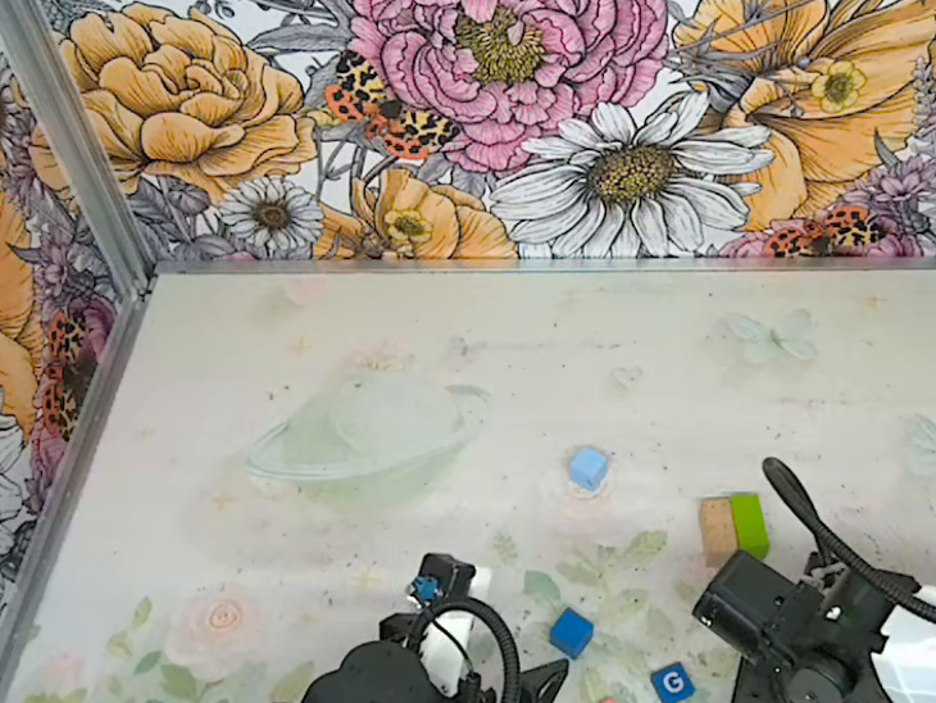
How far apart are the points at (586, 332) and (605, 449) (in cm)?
17.4
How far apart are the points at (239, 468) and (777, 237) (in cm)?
71.3
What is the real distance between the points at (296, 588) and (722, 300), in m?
0.608
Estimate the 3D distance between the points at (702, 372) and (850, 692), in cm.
57.4
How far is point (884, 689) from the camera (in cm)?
59.4
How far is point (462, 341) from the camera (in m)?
1.160
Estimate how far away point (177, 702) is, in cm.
88.6
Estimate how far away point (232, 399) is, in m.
1.109
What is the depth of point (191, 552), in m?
0.980
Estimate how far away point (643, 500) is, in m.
1.020
